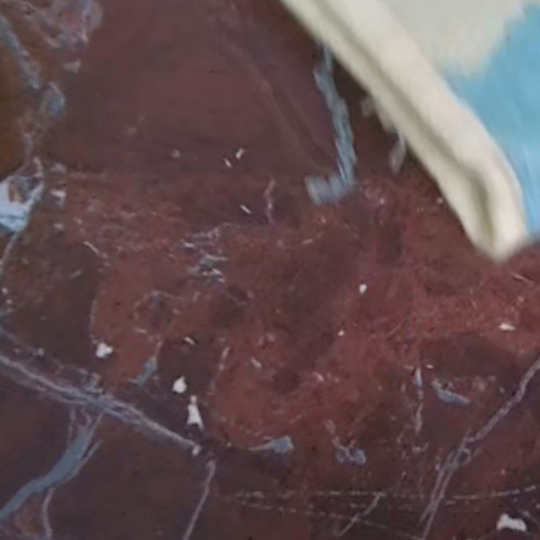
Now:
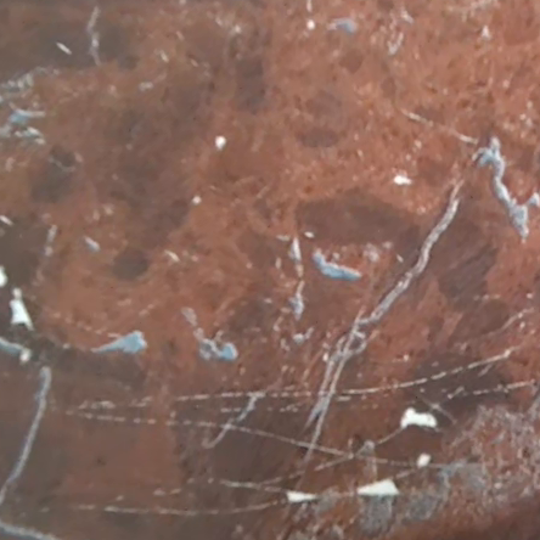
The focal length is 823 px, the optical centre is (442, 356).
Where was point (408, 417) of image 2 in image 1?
[502, 521]
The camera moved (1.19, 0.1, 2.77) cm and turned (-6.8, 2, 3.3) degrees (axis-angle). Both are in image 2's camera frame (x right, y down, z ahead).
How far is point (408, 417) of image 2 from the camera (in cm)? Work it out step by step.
Match in image 1: (502, 521)
Lens distortion: small, but non-square pixels can throw off triangulation
Depth ≈ 12.2 cm
